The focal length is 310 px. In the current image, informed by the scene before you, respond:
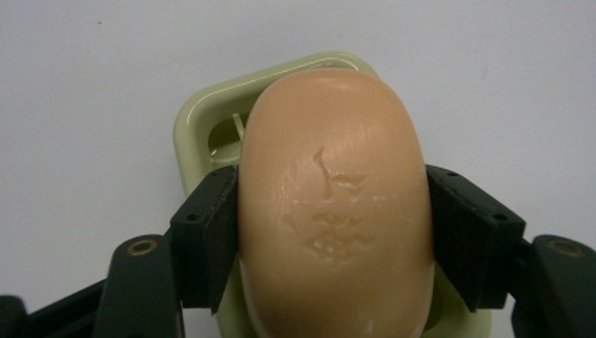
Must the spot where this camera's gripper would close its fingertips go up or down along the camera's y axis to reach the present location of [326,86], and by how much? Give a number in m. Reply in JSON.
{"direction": "up", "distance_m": 0.030}

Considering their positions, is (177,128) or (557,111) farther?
(557,111)

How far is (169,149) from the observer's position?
146 millimetres

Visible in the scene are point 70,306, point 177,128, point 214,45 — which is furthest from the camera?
point 214,45

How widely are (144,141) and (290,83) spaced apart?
94 mm

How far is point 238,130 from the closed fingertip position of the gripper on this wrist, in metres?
0.046

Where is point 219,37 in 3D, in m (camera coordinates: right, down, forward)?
(-0.042, -0.072, 0.166)

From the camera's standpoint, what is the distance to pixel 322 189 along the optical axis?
7.4 cm

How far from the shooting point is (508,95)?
153 millimetres

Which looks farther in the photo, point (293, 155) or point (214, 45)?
point (214, 45)

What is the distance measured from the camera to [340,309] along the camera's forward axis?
0.231 ft

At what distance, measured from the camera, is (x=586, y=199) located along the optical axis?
13.5 cm

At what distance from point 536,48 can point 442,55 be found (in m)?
0.051

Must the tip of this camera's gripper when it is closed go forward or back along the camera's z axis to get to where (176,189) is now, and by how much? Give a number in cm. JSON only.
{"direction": "forward", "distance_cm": 2.7}

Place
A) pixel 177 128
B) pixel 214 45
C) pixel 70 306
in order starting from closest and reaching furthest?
1. pixel 70 306
2. pixel 177 128
3. pixel 214 45

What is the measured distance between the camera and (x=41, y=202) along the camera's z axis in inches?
5.46

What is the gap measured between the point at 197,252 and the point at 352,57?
0.314 ft

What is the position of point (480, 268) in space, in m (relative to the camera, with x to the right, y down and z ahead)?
(0.041, 0.023, 0.068)

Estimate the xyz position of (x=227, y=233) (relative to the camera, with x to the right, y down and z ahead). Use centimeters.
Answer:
(-1.8, 1.6, 7.8)

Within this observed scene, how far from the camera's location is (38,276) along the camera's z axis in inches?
5.06

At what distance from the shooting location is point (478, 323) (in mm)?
86

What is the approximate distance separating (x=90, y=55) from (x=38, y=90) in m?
0.031

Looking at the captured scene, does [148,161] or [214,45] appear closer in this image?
[148,161]

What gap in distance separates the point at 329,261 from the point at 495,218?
0.123ft

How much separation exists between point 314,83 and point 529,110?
0.417 ft

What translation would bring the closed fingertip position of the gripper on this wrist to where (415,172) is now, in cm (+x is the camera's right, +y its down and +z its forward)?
(2.1, -0.6, -3.2)

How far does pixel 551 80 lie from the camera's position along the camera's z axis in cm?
15.5
